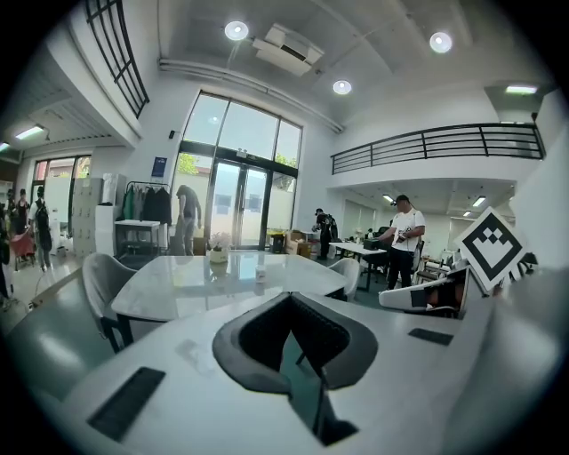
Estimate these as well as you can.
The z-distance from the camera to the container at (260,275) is 62 cm.
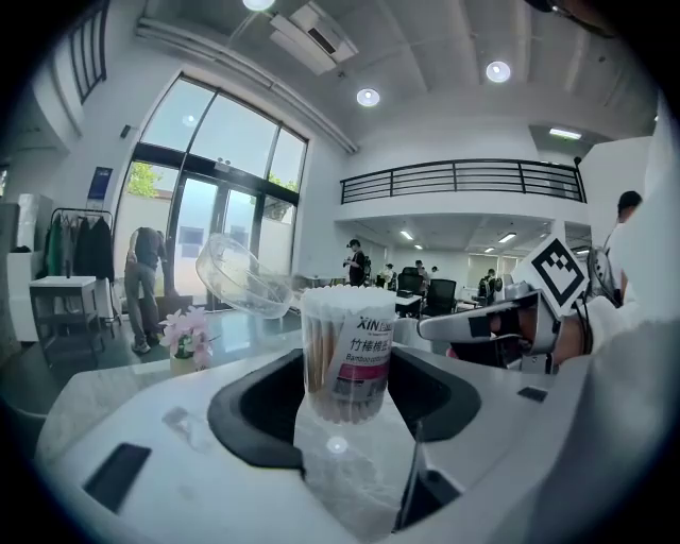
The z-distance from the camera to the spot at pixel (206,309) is 230 cm.
